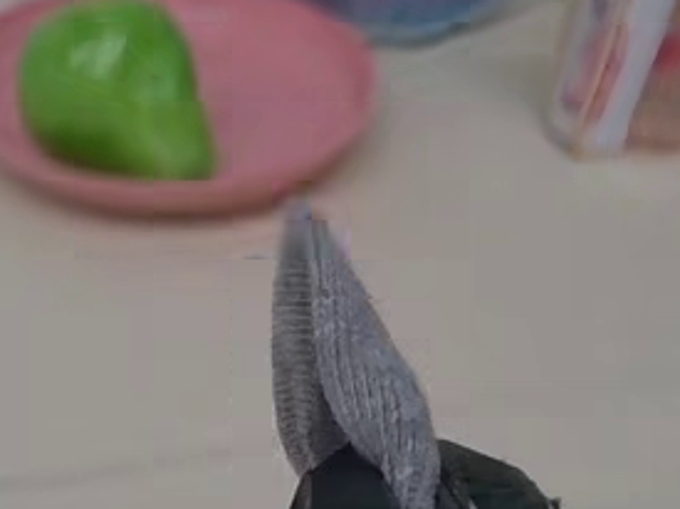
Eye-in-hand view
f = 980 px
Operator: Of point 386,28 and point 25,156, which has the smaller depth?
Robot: Point 25,156
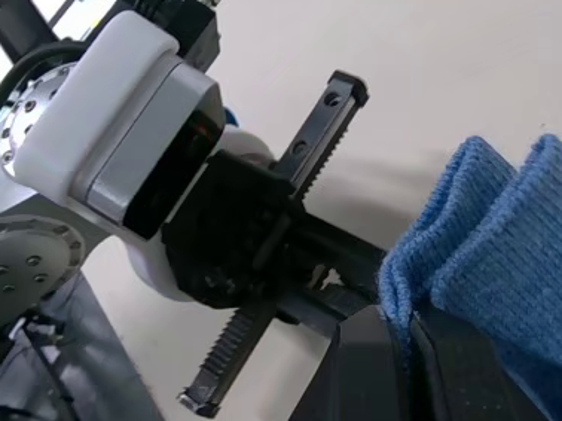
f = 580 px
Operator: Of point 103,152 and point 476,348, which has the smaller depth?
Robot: Point 476,348
